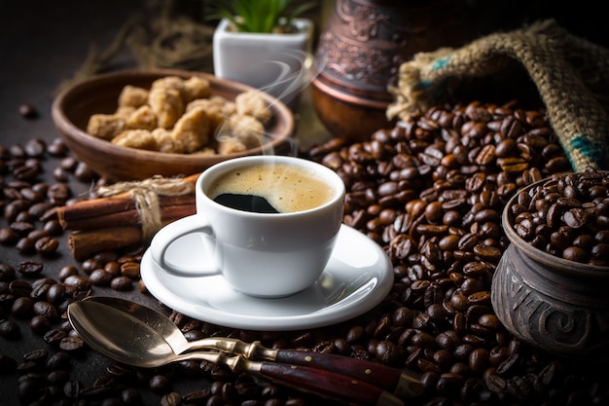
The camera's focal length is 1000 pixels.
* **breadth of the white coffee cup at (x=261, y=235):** 6.7 centimetres
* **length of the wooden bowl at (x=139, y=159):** 14.4 centimetres
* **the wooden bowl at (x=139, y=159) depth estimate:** 57.3 centimetres
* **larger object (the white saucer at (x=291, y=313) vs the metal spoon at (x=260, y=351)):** The metal spoon
